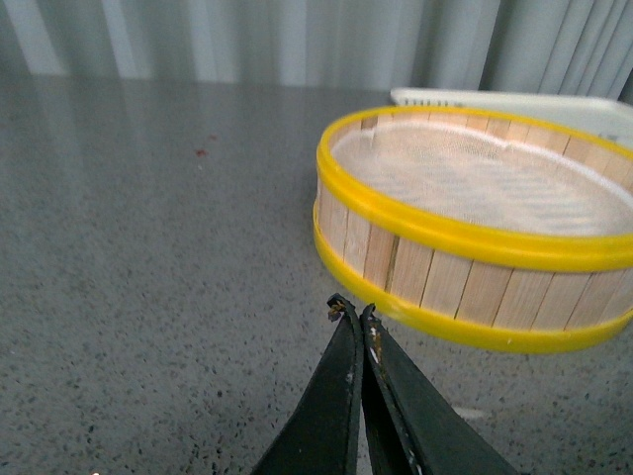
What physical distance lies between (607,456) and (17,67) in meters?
0.915

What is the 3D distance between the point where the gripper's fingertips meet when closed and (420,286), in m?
0.105

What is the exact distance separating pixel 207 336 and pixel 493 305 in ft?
0.464

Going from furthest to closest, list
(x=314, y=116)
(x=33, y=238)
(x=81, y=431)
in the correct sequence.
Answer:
(x=314, y=116), (x=33, y=238), (x=81, y=431)

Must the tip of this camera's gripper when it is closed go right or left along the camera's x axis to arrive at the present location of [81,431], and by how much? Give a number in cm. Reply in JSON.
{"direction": "left", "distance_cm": 10.2}

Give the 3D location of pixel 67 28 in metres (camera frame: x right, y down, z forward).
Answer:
(-0.419, -0.363, 0.659)

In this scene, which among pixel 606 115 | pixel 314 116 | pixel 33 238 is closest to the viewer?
pixel 33 238

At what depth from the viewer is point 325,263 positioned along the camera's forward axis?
25.2 centimetres

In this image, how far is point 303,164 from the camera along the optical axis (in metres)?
0.396

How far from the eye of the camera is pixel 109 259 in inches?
9.87

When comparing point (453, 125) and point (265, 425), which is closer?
point (265, 425)

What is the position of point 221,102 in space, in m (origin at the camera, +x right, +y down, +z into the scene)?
(-0.143, -0.211, 0.589)

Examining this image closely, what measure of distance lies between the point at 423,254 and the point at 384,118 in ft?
0.600

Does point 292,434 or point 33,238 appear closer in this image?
point 292,434

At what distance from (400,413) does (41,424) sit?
161 millimetres

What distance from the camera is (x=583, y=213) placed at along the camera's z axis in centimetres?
27.5

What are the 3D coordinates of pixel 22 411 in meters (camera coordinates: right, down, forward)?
(-0.122, 0.069, 0.162)

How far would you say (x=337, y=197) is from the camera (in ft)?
0.713

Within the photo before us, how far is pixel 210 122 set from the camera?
1.652 feet

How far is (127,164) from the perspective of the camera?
0.379 m

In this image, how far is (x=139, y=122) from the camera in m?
0.490

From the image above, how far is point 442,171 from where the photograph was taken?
1.054ft

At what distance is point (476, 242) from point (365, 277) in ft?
0.218

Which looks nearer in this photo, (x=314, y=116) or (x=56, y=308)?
(x=56, y=308)

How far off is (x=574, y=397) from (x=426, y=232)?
0.103 metres

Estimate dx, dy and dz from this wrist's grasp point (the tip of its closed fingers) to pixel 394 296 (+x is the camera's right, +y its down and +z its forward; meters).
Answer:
(0.033, 0.007, 0.109)

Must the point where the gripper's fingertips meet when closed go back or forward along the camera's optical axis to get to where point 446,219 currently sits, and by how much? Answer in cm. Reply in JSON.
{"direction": "forward", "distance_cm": 7.9}
